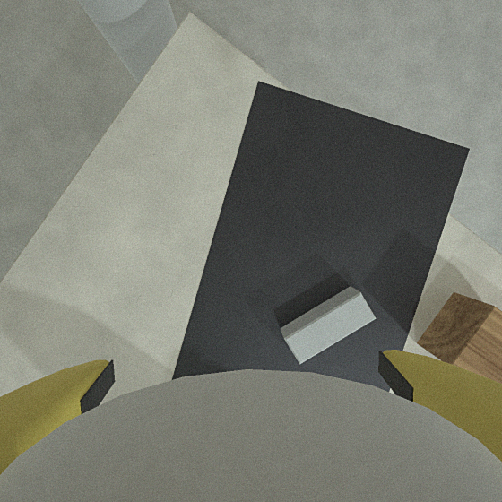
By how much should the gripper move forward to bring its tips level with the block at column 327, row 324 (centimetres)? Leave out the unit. 20.3
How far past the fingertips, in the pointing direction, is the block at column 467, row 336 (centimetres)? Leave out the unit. 18.1
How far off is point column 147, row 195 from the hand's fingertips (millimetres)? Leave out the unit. 266
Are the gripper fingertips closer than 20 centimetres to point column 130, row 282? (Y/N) N
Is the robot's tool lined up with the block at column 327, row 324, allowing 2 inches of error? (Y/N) N
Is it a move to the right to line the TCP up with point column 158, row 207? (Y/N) N
